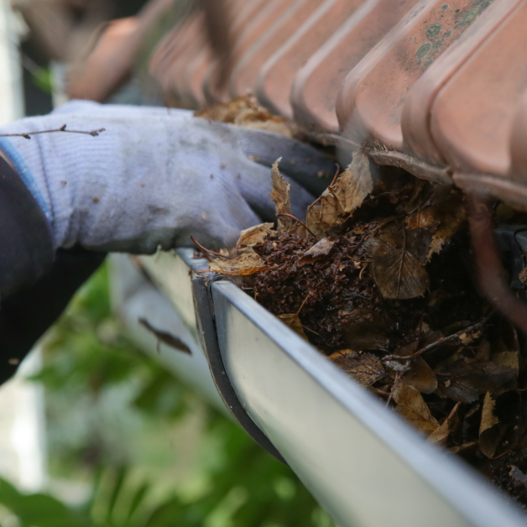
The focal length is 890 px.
Q1. Find the real distance, not the image one, between the pile of dead leaves at x=387, y=300 and the blue work glove at x=154, y=176. In cm, please.
A1. 20 centimeters.

Q2. Which is nearer to the camera, would you say: the pile of dead leaves at x=387, y=300 or the blue work glove?
A2. The pile of dead leaves.

